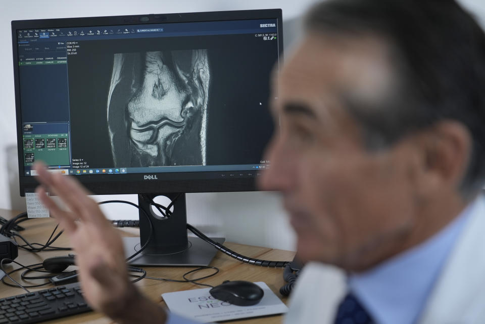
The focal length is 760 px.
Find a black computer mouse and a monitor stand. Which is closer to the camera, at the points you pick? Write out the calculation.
Black computer mouse: at (238, 292), depth ≈ 133.0 cm
Monitor stand: at (168, 238), depth ≈ 161.5 cm
Compare the depths: 133.0 < 161.5
Closer to the camera: black computer mouse
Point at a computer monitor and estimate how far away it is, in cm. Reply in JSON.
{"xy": [149, 110], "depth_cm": 154.6}
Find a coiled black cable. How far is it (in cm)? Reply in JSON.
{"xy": [235, 254], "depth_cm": 155.8}
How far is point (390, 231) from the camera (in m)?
0.95
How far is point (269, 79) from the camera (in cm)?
151.4
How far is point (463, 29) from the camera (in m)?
0.94
